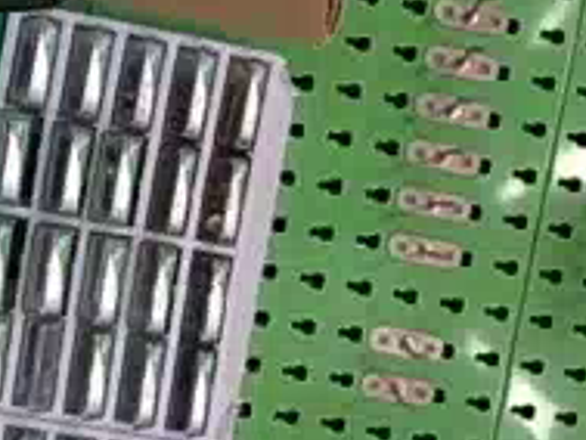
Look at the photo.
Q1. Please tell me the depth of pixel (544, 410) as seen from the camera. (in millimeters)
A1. Around 677 mm

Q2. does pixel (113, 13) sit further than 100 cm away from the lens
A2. No

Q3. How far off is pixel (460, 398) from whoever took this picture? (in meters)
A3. Around 0.687 m

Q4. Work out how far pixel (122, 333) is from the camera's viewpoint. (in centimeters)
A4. Around 56.7 cm

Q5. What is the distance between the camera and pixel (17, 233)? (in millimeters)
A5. Around 578 mm

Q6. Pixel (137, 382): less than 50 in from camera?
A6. Yes

